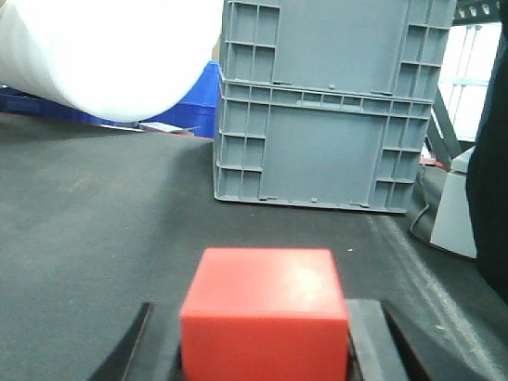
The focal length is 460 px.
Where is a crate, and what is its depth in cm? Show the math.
Position in the image: (326, 111)
Opposite edges: (216, 140), (419, 160)
Span in the image = √((419 - 216)² + (160 - 140)²) = 204 px
Actual span ≈ 38.8 cm
Depth = focal length · actual span / span in the image = 460 · 38.8 / 204 = 87.5 cm
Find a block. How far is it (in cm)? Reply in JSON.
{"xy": [264, 325], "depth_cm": 8.6}
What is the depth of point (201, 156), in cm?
120.8
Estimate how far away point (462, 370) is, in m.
0.089
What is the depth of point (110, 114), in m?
1.291
